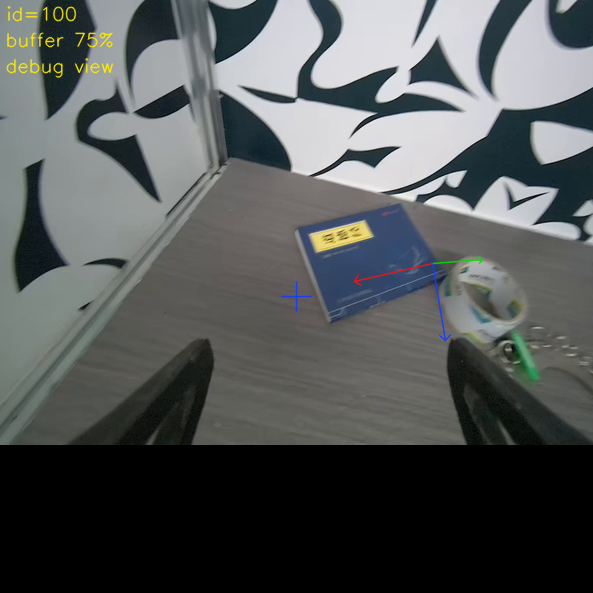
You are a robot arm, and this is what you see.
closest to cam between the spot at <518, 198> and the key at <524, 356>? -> the key at <524, 356>
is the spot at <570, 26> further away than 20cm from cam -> yes
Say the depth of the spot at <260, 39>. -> 38.3cm
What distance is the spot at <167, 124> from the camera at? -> 40.6cm
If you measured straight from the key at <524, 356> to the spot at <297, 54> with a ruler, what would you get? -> 48.8cm
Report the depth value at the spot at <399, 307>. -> 31.0cm
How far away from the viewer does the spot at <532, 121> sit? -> 34.8cm
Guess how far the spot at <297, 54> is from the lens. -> 38.2cm
